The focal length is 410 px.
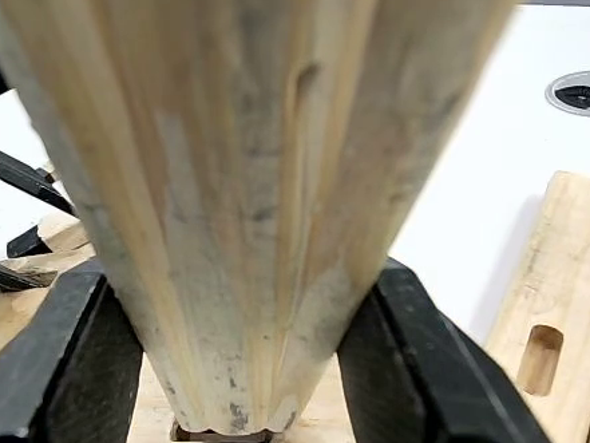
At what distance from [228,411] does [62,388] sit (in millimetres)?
54

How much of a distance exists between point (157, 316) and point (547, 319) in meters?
0.170

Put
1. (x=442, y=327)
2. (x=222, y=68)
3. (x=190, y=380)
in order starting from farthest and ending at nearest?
(x=190, y=380) > (x=442, y=327) > (x=222, y=68)

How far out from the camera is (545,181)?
26.1 centimetres

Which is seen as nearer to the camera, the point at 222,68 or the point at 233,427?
the point at 222,68

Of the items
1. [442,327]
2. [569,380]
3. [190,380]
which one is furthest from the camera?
[569,380]

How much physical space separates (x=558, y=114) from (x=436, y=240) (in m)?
0.146

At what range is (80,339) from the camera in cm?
5.7

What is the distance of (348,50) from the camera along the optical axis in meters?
0.042

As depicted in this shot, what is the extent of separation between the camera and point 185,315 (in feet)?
0.216

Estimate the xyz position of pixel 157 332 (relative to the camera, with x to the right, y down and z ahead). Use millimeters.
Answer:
(-25, 20, 71)

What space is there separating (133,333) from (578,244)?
0.200 meters

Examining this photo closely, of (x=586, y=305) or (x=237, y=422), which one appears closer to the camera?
(x=237, y=422)

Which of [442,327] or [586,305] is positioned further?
[586,305]

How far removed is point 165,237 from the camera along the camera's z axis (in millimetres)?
54

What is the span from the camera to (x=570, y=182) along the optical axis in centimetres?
22.6

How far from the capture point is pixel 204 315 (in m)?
0.066

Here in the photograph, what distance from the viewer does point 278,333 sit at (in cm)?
7.1

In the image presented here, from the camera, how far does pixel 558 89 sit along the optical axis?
327 millimetres

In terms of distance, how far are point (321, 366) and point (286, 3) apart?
73mm

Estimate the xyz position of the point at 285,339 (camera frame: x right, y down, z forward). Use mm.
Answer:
(-2, 21, 73)

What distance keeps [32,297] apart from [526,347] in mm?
269

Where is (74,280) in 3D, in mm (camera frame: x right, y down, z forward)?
(-39, 10, 67)
